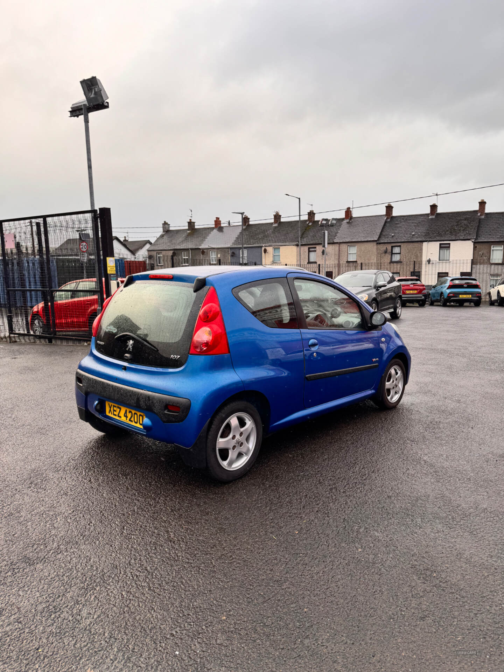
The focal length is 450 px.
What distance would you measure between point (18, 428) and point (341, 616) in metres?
3.88

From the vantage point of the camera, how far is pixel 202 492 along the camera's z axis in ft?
10.9

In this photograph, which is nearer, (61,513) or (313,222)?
(61,513)

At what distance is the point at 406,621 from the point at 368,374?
2.91m

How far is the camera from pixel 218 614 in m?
2.17

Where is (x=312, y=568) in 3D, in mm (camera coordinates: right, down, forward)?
(332, 1285, 2502)

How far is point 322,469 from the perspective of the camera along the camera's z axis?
3723 millimetres

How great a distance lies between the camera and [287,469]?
3730 millimetres

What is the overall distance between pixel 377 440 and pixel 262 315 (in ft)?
5.80

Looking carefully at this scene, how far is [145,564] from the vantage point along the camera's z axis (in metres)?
2.54

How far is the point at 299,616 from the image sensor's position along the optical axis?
2.15 m

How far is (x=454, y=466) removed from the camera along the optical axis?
3.80 m

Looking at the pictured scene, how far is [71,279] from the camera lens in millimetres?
9969

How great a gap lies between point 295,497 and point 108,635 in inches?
61.8

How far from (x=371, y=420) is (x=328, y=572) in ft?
8.78

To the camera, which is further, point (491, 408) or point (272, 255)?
point (272, 255)

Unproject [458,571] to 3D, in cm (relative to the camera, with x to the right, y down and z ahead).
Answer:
(113, 129, 247)

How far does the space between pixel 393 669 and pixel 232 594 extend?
82cm

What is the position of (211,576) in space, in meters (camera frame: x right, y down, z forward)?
(-0.22, 1.30, 2.44)

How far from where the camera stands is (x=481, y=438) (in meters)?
4.44

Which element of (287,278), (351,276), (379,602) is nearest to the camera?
(379,602)

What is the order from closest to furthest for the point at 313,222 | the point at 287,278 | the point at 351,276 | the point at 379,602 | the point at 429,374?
the point at 379,602, the point at 287,278, the point at 429,374, the point at 351,276, the point at 313,222

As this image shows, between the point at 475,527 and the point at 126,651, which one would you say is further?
the point at 475,527
